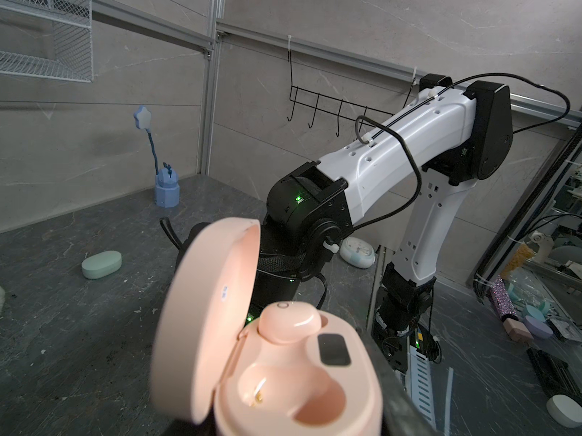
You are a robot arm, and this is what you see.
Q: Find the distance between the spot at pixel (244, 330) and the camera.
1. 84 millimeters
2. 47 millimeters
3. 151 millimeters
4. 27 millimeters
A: 1.
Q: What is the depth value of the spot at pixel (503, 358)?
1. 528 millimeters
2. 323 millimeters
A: 1.
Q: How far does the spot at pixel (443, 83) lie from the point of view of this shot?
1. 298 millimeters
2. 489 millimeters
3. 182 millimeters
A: 1.
